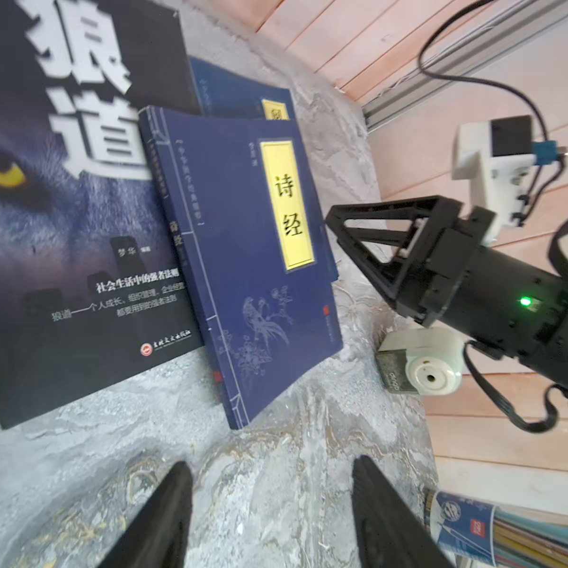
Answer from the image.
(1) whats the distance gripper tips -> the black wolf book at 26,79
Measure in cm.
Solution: 19.0 cm
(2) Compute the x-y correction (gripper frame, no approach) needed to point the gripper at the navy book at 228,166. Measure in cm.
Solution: 2.9 cm to the left and 6.1 cm up
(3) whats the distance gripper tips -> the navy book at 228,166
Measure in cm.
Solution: 17.2 cm
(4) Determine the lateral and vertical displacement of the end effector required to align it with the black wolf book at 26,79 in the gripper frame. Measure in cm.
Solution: 11.4 cm to the left and 10.3 cm up
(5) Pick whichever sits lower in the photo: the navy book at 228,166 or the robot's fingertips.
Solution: the robot's fingertips
